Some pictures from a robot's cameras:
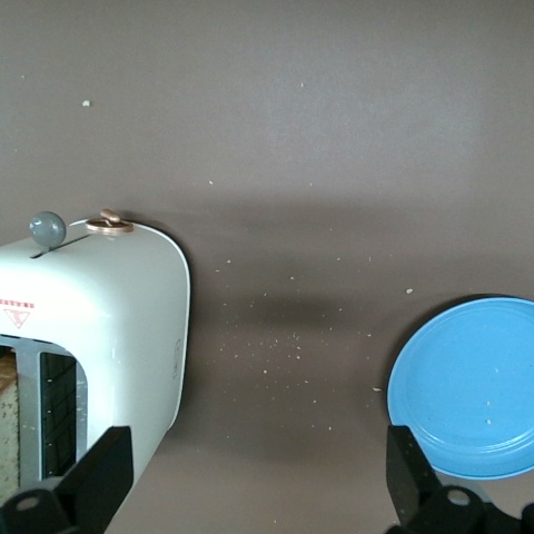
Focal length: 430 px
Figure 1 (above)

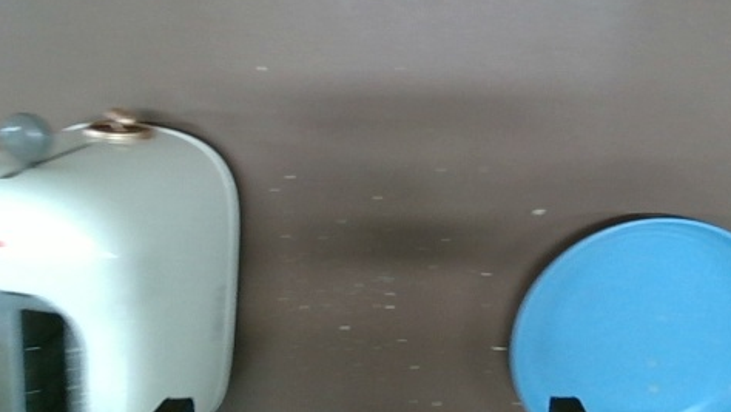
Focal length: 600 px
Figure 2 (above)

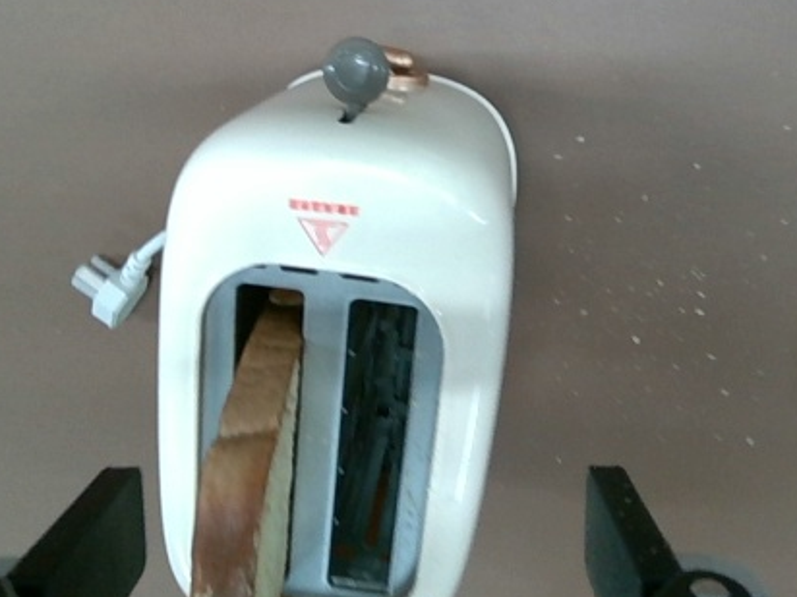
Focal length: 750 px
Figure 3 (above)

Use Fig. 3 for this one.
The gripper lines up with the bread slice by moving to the left.
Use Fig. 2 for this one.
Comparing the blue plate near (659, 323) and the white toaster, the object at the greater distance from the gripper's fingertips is the blue plate.
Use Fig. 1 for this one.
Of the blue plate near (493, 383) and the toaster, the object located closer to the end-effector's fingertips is the toaster.
